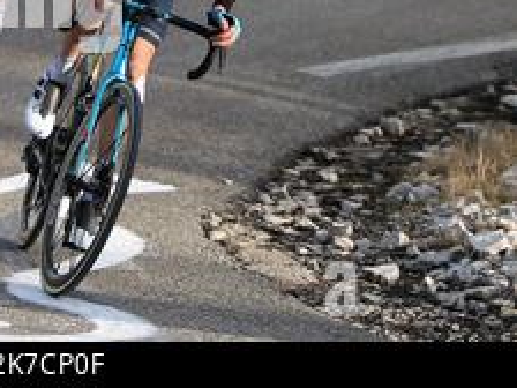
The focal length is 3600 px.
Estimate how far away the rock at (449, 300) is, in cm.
1456.9
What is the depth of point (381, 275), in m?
15.197
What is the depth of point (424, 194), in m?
17.356
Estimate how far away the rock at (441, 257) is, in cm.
1555.6
